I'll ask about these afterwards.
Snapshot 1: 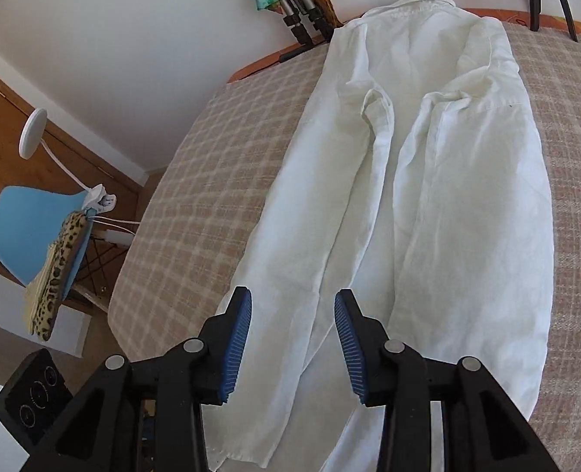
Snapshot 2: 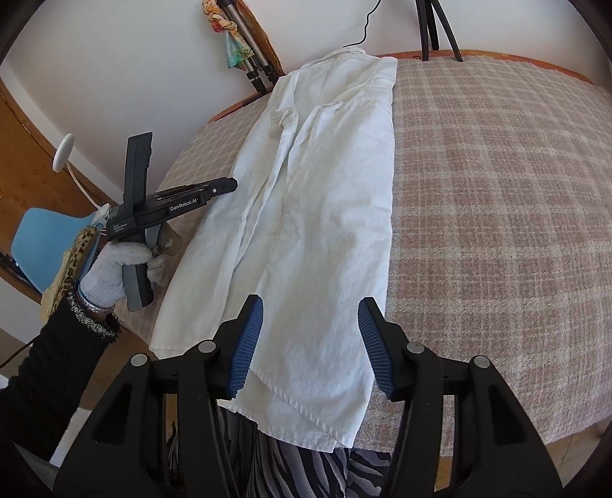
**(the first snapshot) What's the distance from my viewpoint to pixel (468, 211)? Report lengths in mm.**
142 millimetres.

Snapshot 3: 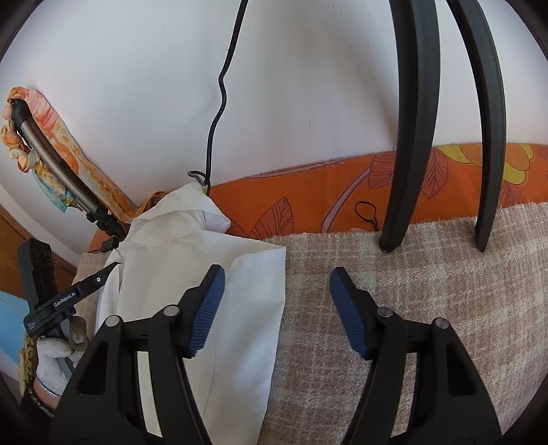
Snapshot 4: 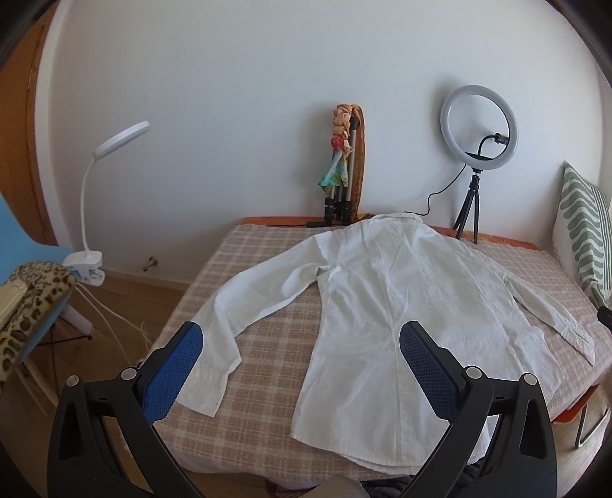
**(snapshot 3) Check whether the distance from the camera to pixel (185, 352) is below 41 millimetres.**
No.

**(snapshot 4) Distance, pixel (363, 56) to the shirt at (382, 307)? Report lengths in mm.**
624 millimetres.

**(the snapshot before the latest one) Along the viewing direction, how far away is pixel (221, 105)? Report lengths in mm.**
151 millimetres.

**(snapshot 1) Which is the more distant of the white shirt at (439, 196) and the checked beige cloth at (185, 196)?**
The checked beige cloth.

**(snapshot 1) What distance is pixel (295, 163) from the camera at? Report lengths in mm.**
244 millimetres.

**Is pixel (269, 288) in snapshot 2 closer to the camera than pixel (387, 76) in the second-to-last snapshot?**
No.

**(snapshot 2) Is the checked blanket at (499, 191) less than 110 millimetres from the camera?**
No.

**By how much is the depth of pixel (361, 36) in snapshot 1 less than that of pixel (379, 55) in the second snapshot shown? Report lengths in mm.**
131 millimetres.

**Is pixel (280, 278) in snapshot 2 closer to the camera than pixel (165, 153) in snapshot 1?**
Yes.

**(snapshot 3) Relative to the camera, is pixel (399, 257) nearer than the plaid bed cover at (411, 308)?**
No.

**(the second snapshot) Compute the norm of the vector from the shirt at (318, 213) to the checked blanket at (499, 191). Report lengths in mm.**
166 millimetres.

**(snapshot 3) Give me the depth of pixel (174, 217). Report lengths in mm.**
176 millimetres.

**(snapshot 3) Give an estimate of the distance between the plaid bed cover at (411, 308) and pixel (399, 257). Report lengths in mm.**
33 millimetres.

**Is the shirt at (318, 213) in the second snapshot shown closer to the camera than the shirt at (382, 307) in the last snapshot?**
Yes.

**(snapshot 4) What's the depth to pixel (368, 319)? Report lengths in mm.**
340 millimetres.

